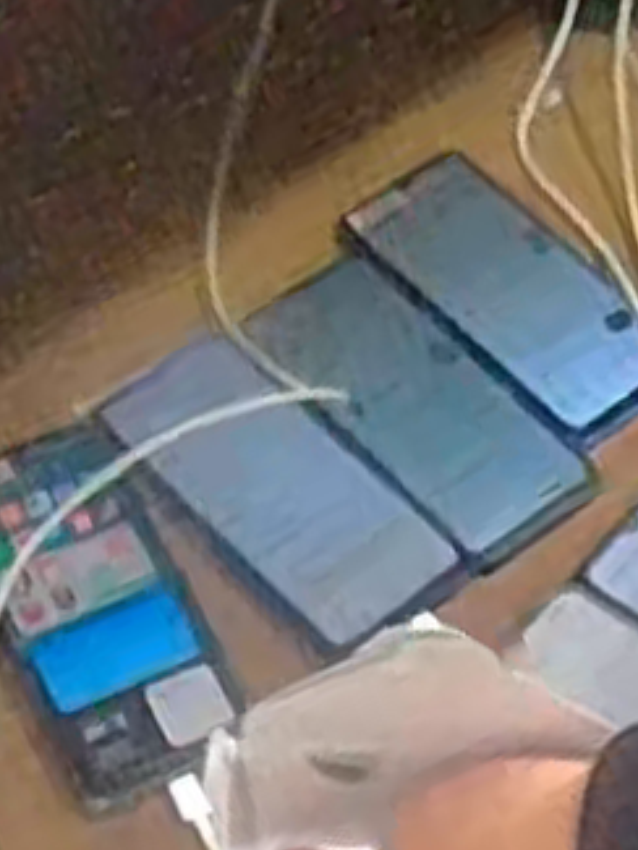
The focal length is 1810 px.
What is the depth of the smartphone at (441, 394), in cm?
79.1
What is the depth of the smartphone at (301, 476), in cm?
77.3
